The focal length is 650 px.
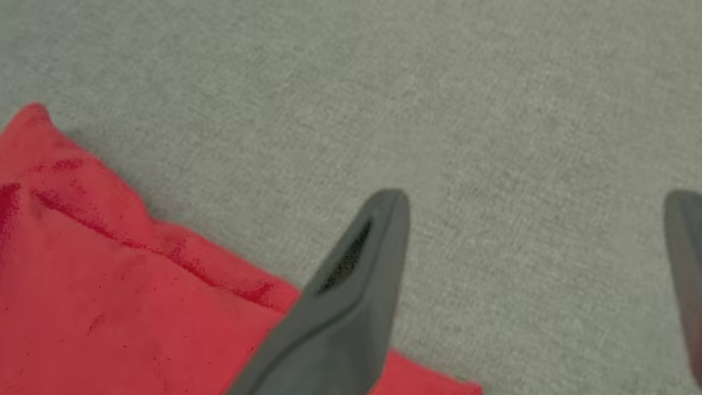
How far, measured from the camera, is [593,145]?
28.1 centimetres

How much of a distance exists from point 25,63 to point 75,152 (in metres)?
0.086

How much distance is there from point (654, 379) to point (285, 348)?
194mm

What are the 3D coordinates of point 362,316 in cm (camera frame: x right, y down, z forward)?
(0.2, 1.6, 8.8)

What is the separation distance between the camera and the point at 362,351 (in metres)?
0.089

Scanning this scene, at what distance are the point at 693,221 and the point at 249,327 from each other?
193 mm

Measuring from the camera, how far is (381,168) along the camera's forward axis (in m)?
0.290

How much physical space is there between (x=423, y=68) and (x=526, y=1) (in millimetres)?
76

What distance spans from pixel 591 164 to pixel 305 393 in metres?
0.229

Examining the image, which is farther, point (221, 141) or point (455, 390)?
point (221, 141)

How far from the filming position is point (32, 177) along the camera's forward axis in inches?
11.44

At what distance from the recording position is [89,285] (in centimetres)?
27.5

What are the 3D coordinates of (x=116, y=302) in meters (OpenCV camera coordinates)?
(-0.085, 0.039, 0.271)

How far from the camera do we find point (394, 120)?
0.304 meters

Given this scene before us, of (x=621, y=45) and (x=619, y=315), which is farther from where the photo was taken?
(x=621, y=45)

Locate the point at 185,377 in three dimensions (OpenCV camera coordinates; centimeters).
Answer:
(-5.7, 6.4, 25.4)

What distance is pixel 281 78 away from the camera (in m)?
0.326

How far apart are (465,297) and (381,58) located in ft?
0.438

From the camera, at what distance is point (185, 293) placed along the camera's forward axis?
0.270 m

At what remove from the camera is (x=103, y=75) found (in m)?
0.341
